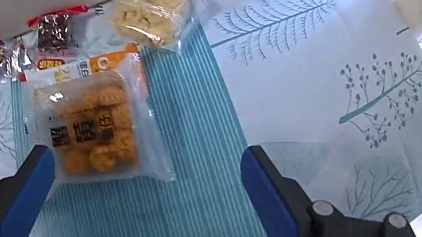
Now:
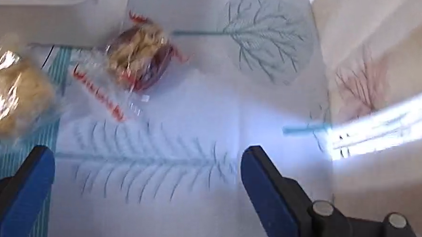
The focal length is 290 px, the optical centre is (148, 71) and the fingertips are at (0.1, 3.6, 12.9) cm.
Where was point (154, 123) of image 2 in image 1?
out of view
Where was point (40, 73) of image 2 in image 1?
out of view
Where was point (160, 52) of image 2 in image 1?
out of view
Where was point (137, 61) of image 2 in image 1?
out of view
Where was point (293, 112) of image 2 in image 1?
out of view
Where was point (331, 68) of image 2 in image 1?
out of view
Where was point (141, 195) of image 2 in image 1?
[287, 44]
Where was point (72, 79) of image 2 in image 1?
out of view
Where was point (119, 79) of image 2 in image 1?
out of view
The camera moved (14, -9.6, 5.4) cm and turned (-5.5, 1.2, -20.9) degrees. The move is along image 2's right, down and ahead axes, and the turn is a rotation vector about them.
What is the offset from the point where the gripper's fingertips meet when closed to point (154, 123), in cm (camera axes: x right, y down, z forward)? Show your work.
Same point in image 1: out of view, so can't triangulate
Depth ~ 22.5 cm
Right of the camera = (x - centre x) * depth / focal length = (154 - 148) * 22.5 / 290 = 0.5 cm
Down from the camera = (y - centre y) * depth / focal length = (123 - 71) * 22.5 / 290 = 4.0 cm
Offset = (right, down, depth) - fingertips = (0.5, 4.0, 22.5) - (0.1, 3.6, 12.9) = (0.4, 0.4, 9.6) cm
Between the fingers? no
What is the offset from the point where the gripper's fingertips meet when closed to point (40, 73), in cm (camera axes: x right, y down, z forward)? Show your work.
Same point in image 1: out of view, so can't triangulate
Depth ~ 22.6 cm
Right of the camera ~ -8.8 cm
Down from the camera ~ 0.2 cm
Offset = (right, down, depth) - fingertips = (-8.8, 0.2, 22.6) - (0.1, 3.6, 12.9) = (-8.9, -3.4, 9.7) cm
Between the fingers? no
